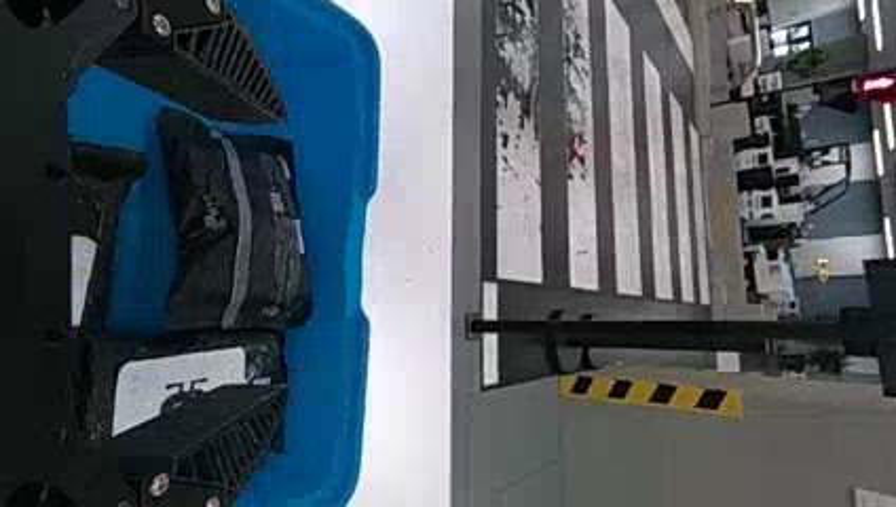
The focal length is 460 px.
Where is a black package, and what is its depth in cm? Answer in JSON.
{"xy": [241, 290], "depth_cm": 26.8}
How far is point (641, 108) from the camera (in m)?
4.018
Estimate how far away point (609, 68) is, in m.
3.452
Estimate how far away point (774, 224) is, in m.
6.203
